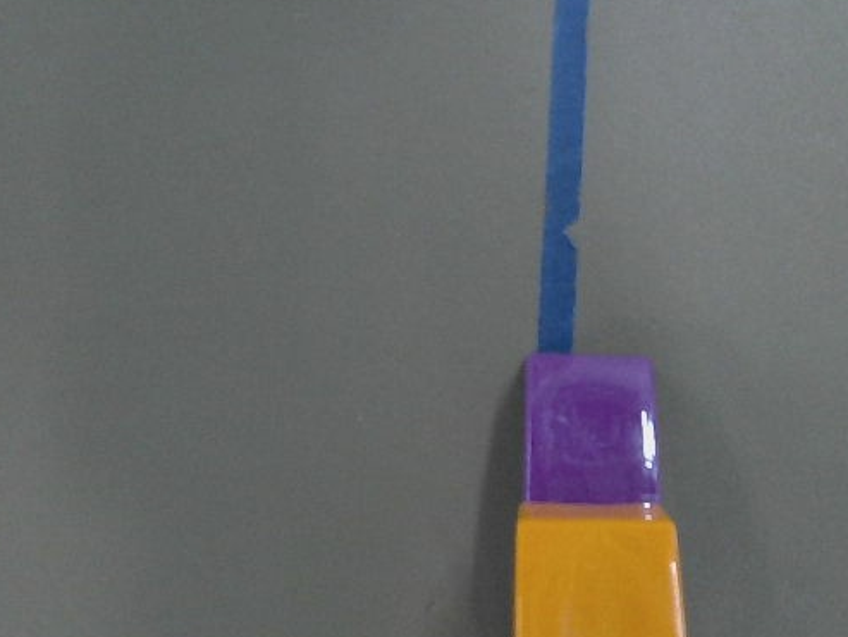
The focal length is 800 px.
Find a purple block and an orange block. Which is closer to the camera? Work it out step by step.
Purple block: pixel (590, 412), depth ≈ 18.5 cm
Orange block: pixel (597, 636), depth ≈ 14.4 cm
Compare the depths: 14.4 < 18.5
Closer to the camera: orange block
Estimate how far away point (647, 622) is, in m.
0.145
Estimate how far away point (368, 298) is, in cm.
21.4
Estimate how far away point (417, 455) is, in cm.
21.0
